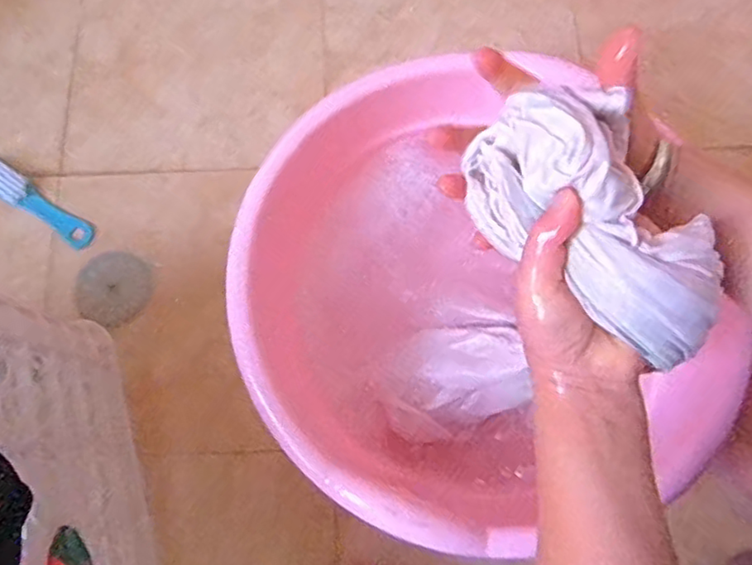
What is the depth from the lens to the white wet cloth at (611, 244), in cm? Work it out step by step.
Opposite edges: (478, 133), (717, 315)
True span across the line of sight ~ 15.5 cm
Apparent span = sqrt((717 - 478)**2 + (315 - 133)**2) = 300 px
Focal length ~ 600 px
Distance = focal length * true span / apparent span = 600 * 15.5 / 300 = 31.0 cm
